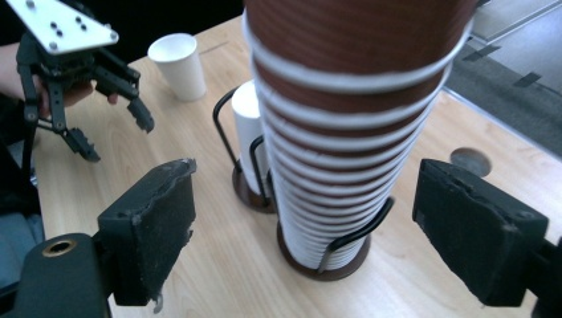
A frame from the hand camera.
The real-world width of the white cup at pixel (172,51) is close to 6.2 cm.
